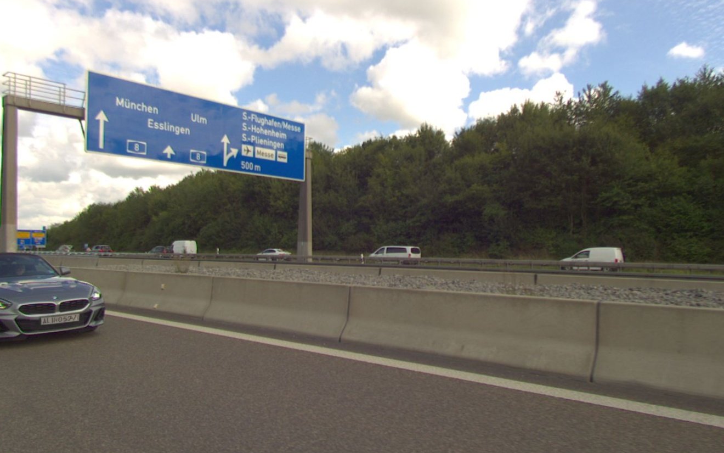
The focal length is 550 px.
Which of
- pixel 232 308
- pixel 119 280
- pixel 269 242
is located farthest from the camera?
pixel 269 242

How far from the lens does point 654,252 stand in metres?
43.7

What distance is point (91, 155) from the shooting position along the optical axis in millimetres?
26951

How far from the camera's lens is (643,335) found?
5.51 meters

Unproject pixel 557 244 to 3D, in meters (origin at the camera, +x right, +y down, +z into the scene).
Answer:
(17.11, 1.56, 48.42)

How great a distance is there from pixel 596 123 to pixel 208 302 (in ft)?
169

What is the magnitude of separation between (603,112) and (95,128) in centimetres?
5188

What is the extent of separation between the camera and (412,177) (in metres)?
66.6

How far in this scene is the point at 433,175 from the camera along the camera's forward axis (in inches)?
2678

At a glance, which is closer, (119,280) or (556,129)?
(119,280)

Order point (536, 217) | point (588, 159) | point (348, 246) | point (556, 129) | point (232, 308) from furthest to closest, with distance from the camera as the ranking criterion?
point (348, 246)
point (556, 129)
point (536, 217)
point (588, 159)
point (232, 308)

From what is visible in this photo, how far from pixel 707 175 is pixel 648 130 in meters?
11.0

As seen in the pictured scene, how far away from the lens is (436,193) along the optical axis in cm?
6111

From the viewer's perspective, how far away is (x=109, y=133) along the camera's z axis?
27645mm

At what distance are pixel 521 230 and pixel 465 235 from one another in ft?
18.9

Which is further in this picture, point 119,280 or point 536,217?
point 536,217

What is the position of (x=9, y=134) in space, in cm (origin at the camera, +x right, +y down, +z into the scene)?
(-1597, -402, 2436)

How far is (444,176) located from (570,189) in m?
15.1

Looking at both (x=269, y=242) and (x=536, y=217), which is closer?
(x=536, y=217)

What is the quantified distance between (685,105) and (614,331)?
5770cm

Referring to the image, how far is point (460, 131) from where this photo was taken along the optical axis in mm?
69354

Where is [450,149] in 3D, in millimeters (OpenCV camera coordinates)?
(11084, -9389, 69019)

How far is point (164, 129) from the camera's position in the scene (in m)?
30.0
